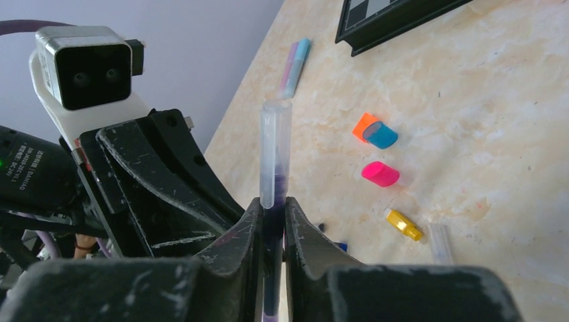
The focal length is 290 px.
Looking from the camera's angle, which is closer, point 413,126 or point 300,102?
point 413,126

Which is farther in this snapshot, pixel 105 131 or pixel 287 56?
pixel 287 56

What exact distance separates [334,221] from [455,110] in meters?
0.18

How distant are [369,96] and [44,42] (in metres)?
0.33

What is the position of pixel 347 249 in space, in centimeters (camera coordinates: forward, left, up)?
(31.9, -7.0, -9.6)

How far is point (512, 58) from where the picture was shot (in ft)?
0.82

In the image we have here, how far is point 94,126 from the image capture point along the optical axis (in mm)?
179

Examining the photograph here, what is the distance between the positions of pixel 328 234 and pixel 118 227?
23.7 centimetres

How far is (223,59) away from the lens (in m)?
0.80

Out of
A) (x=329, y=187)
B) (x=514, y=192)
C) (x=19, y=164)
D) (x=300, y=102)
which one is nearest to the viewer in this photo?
(x=19, y=164)

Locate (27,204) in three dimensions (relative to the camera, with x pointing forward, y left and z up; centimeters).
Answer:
(20.3, 18.2, -3.0)

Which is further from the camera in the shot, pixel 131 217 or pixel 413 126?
pixel 413 126

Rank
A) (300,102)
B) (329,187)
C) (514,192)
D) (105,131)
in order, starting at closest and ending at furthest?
(105,131)
(514,192)
(329,187)
(300,102)

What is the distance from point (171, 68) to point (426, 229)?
2.374 feet

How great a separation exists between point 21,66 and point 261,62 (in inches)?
20.90

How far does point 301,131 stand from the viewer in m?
0.47

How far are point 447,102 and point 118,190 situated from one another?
294 mm

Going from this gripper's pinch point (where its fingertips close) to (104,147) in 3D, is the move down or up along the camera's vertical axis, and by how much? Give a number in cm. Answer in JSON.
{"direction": "up", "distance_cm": 2.9}

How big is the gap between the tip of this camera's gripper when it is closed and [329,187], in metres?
0.24

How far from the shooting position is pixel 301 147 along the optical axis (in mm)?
458

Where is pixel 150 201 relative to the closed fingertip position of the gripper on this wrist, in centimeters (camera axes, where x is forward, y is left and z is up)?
(2.6, 7.7, -0.3)

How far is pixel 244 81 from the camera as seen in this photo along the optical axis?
77.5 cm

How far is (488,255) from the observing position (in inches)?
8.49

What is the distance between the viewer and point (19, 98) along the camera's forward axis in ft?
2.14

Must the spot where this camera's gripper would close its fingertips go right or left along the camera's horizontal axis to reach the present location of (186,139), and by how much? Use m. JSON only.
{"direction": "left", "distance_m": 0.060}

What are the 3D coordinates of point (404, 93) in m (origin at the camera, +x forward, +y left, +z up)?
(0.333, -0.138, 0.080)

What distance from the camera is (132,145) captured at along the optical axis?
166 millimetres
